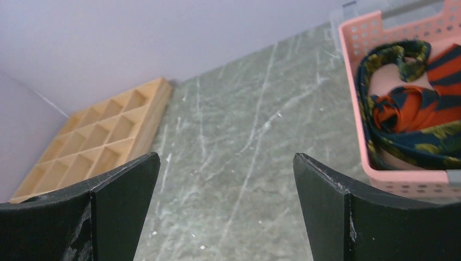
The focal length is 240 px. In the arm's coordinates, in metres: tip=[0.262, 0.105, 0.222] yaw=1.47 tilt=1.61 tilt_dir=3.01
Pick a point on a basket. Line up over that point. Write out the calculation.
Basket: pixel (418, 188)
Going straight down, the gripper lands at: (311, 251)
Gap right in the image ~ 0.131 m
Gap up in the image ~ 0.036 m
Image right, in the arm's axes = (cos(yaw), sin(yaw)) = (cos(1.47), sin(1.47)) = (0.101, 0.995)
Image up, in the arm's axes = (-sin(yaw), cos(yaw)) = (-0.995, 0.101)
Move = gap right * image right + gap up * image up = 0.131 * (0.101, 0.995) + 0.036 * (-0.995, 0.101) = (-0.023, 0.134) m
New position = tip + move = (0.262, 0.105) + (-0.023, 0.134) = (0.239, 0.239) m
Length of the move = sqrt((-0.023)**2 + 0.134**2) = 0.136 m
Already lined up (within 0.02 m)? 0.136 >= 0.02, so no
